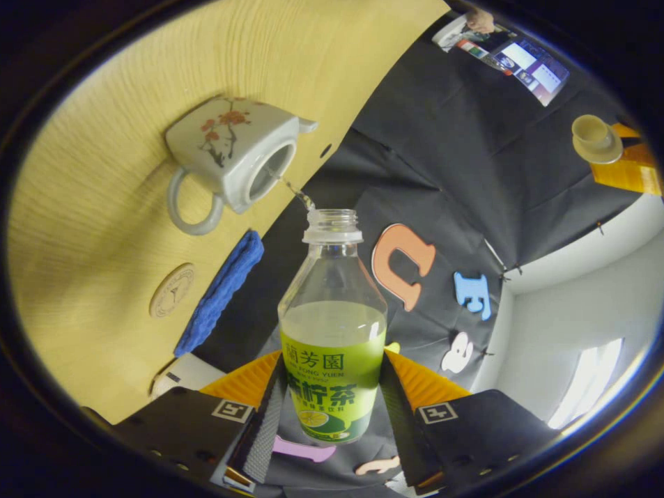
Q1. Checking: how far is the teapot near <231, 161> from my camera right now?
A1. 3.2in

Q2. At what distance from the camera does pixel <384, 288> appear?
A2. 31.8in

Q3. Which is the closer of the two, pixel <221, 199> or pixel <207, 342>?
A3. pixel <221, 199>

Q4. From where this photo was taken, how far away is pixel <400, 267>?
A4. 34.1in

Q5. If I'm looking through this camera, how far away is pixel <412, 417>?
A5. 2.3in

Q6. Based on this photo, what's the distance between the teapot near <231, 161> and pixel <322, 175>?
A6. 31.3in

